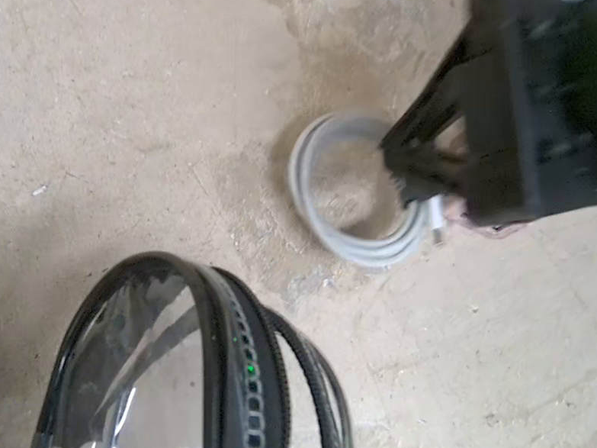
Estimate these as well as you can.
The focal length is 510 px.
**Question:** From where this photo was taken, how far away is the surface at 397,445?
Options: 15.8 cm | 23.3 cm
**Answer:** 23.3 cm

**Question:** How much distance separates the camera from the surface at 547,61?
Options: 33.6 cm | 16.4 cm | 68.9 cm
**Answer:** 16.4 cm

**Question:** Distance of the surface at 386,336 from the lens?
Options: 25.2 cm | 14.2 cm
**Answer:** 25.2 cm

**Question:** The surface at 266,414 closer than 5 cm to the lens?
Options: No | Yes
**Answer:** No

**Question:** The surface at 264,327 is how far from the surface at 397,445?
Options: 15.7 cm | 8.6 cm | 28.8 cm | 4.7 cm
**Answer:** 15.7 cm

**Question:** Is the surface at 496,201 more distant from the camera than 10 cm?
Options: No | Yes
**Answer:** Yes

